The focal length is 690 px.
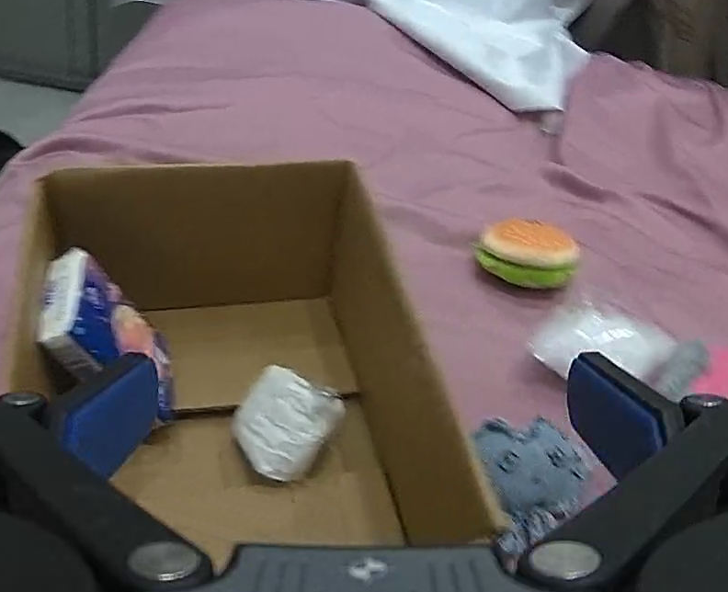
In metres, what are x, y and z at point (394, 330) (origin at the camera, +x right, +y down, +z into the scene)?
(0.013, 0.014, 0.283)

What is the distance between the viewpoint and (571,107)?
1.885 ft

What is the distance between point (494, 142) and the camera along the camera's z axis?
0.53 metres

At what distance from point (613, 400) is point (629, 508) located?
4.8 centimetres

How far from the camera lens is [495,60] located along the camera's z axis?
60.4cm

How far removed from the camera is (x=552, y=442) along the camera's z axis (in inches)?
12.52

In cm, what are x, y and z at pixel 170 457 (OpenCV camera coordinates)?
(-8.8, 7.6, 30.2)

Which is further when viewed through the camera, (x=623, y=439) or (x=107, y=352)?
(x=107, y=352)

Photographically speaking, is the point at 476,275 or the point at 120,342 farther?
the point at 476,275

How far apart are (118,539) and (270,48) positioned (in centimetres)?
58.2

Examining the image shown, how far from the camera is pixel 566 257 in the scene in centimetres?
39.5

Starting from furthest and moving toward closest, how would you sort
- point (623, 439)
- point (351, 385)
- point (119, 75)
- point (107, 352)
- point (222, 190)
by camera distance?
point (119, 75) > point (351, 385) > point (222, 190) > point (107, 352) > point (623, 439)

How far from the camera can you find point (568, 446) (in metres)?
0.32

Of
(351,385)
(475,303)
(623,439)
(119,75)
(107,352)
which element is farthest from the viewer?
(119,75)

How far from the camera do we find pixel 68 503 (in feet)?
0.23

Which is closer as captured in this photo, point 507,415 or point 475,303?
point 507,415

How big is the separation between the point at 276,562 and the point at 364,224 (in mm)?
250

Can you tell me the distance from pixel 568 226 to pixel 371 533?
0.27 m

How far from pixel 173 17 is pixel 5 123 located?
0.82 meters

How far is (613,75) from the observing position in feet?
2.10

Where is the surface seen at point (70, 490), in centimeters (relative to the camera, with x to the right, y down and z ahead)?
(-3.4, 2.4, 7.4)

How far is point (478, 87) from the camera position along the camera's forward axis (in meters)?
0.59

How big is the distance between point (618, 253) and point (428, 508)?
26.3 centimetres
